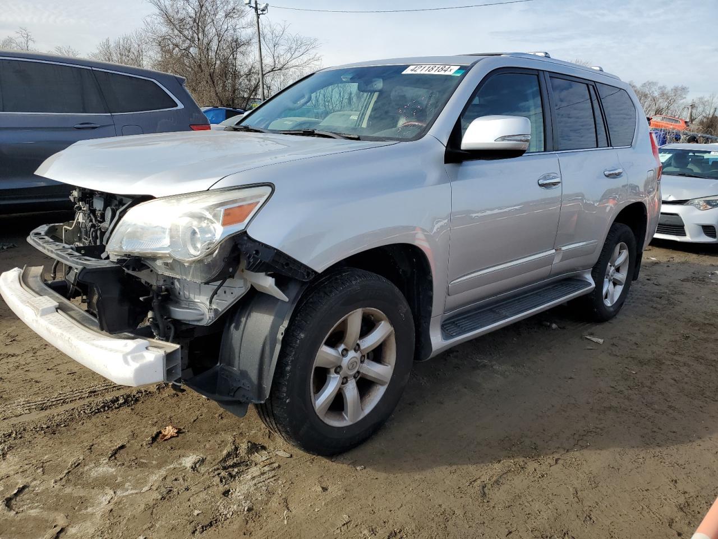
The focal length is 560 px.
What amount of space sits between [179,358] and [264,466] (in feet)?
2.37

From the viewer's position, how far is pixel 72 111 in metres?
5.53

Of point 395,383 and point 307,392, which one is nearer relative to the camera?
point 307,392

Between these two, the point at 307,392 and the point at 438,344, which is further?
the point at 438,344

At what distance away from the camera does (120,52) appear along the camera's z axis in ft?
114

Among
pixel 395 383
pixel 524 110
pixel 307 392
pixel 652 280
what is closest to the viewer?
pixel 307 392

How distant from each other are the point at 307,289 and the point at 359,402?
2.08 ft

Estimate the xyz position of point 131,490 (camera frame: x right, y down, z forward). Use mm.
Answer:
(-938, 913, 2297)

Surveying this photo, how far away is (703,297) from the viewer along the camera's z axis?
5734mm

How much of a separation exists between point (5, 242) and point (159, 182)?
444 centimetres

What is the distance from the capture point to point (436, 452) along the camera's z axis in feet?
8.89

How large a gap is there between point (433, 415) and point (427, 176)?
1.30m

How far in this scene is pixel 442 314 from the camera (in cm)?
298

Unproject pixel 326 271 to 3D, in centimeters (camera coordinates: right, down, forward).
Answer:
(-14, 1, 244)

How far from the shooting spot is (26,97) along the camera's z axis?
528cm

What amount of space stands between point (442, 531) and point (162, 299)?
4.74 feet

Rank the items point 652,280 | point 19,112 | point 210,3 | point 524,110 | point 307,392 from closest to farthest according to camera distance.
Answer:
point 307,392
point 524,110
point 19,112
point 652,280
point 210,3

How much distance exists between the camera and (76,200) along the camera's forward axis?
267 cm

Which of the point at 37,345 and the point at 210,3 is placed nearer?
the point at 37,345

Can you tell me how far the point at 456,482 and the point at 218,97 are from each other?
28271 mm

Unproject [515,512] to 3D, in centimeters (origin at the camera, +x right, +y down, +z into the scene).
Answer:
(65, 101, 232)

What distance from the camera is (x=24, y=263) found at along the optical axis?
16.5ft

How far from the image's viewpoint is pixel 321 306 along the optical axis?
7.49 ft
